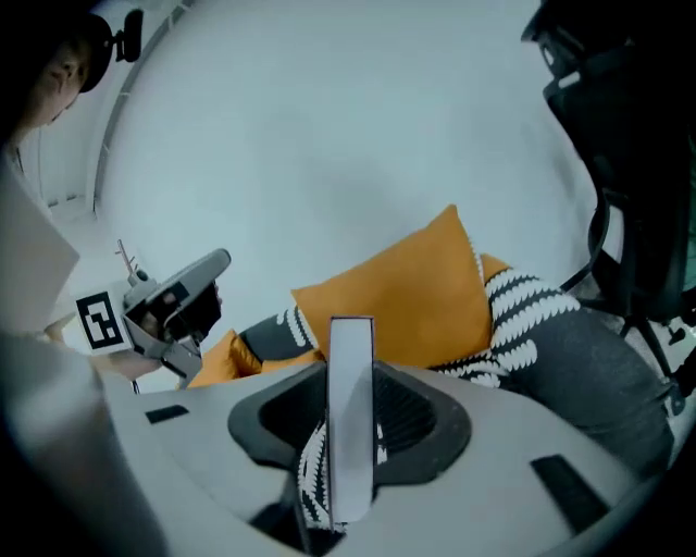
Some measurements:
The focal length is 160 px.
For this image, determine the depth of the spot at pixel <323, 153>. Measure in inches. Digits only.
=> 18.2
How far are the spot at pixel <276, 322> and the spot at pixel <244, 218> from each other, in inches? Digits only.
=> 18.9
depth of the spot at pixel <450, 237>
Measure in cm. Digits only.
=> 38.5
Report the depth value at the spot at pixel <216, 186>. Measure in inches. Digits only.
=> 20.6
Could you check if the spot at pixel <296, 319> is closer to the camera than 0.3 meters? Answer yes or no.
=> no
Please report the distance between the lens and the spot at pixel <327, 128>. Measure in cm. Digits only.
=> 42.3
